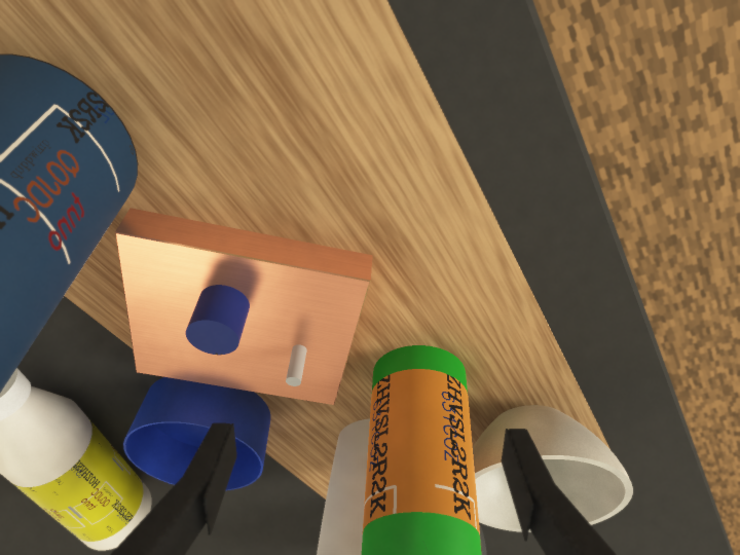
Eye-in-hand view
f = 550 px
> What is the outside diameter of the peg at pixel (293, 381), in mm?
7mm
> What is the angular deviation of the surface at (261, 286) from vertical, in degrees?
90 deg
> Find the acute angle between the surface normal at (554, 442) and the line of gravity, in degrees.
75 deg
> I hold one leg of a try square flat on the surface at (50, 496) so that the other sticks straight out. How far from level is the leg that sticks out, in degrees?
76 deg
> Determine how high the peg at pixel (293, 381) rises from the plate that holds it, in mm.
19mm
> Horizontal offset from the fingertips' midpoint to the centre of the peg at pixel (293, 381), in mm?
62mm
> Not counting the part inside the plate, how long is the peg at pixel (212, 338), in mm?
20mm
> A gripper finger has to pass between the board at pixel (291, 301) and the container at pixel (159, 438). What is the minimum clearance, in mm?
14mm
